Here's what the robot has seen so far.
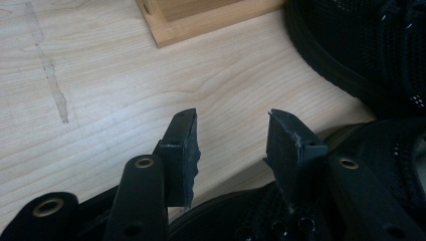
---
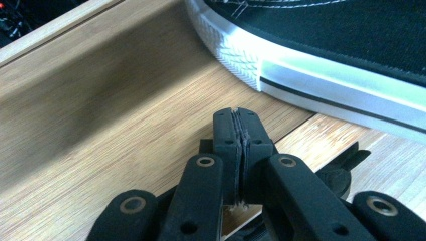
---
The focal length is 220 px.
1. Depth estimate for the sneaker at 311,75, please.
103 mm or so.
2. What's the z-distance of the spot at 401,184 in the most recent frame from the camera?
The camera is 248 mm from the spot at 401,184 in the most recent frame.
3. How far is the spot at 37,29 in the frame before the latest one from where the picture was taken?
Maybe 223 mm.
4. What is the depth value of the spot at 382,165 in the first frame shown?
Roughly 116 mm.
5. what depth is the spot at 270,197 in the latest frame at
Roughly 73 mm.
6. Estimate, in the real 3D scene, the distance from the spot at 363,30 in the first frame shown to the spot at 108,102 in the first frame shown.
Straight line: 243 mm.
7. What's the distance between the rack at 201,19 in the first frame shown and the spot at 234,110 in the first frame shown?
Estimated: 109 mm.
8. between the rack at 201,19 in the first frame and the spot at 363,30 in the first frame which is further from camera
I think the rack at 201,19 in the first frame.
